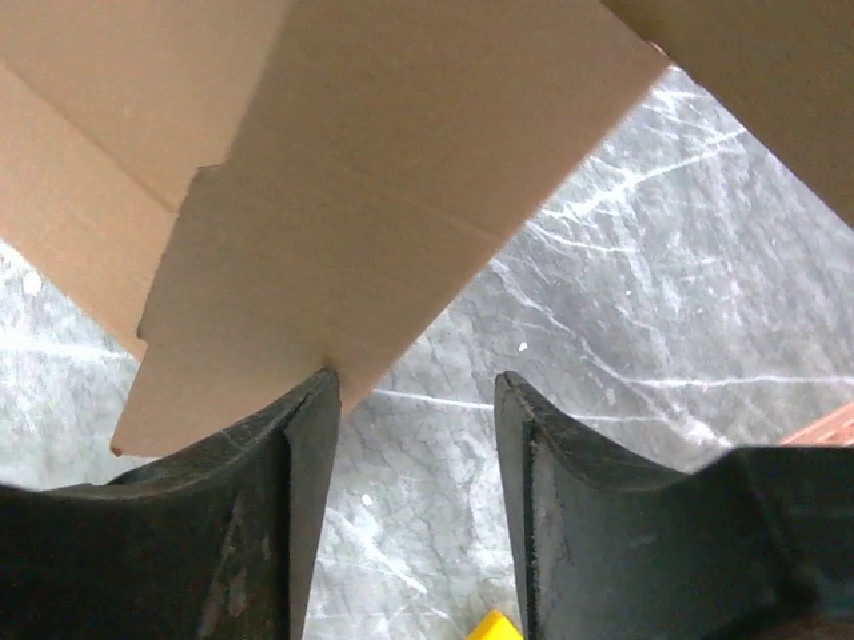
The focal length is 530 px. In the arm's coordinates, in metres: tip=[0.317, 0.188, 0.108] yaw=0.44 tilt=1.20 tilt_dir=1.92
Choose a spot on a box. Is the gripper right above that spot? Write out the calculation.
Box: pixel (378, 140)
Spot straight below the gripper: (378, 417)
Offset right in the picture ~ -0.021 m
Offset up in the picture ~ 0.040 m
Picture right, in the arm's axes = (cos(yaw), sin(yaw)) = (cos(0.44), sin(0.44)) = (0.905, 0.426)
Picture up, in the arm's axes = (-sin(yaw), cos(yaw)) = (-0.426, 0.905)
Move = offset right * picture right + offset up * picture up = -0.021 * (0.905, 0.426) + 0.040 * (-0.426, 0.905) = (-0.036, 0.027) m
New position = tip + move = (0.317, 0.188) + (-0.036, 0.027) = (0.281, 0.215) m
Distance to move = sqrt((-0.036)**2 + 0.027**2) = 0.045 m
Lined up (within 0.02 m)? 0.045 >= 0.02, so no
